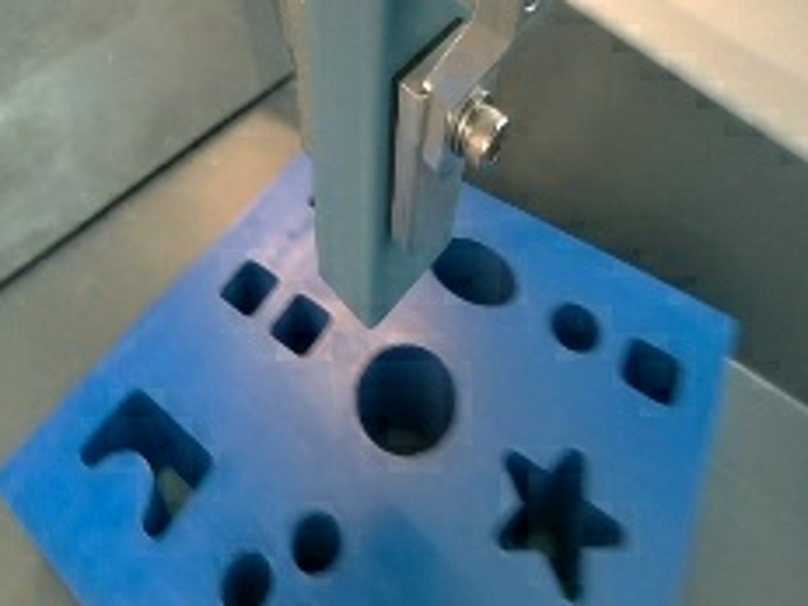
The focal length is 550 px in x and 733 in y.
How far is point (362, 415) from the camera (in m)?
0.24
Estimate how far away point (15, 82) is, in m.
0.36
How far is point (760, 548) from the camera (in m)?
0.24
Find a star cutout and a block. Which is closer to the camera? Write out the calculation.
Star cutout: pixel (554, 516), depth ≈ 22.5 cm
Block: pixel (480, 502), depth ≈ 20.2 cm
Comparison: 20.2 < 22.5
Answer: block
